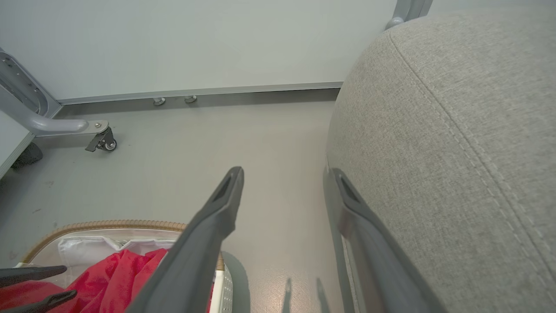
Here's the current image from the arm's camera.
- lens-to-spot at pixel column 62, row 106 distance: 63.5 cm
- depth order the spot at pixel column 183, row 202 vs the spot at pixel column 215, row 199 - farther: the spot at pixel column 183, row 202
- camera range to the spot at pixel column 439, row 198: 13.5 cm
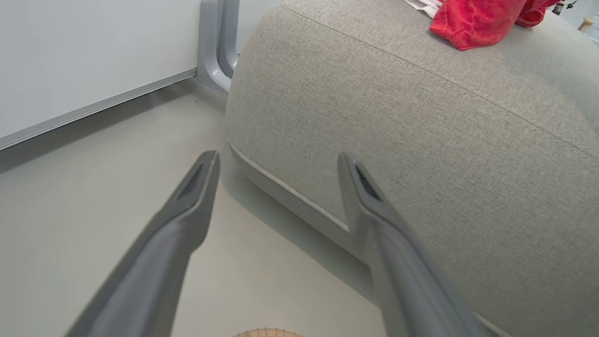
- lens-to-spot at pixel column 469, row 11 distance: 30.1 cm
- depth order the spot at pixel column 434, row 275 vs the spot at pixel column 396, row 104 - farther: the spot at pixel column 396, row 104
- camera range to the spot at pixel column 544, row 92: 29.0 cm
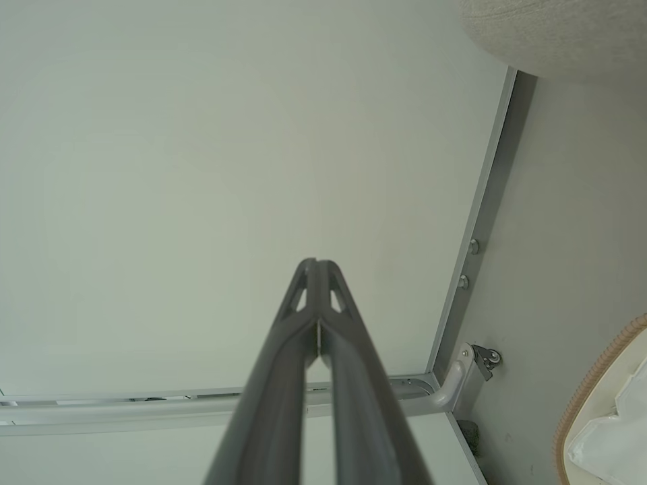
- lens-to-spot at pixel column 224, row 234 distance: 67.3 cm
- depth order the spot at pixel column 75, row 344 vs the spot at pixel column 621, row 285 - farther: the spot at pixel column 75, row 344
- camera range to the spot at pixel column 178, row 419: 79.4 cm
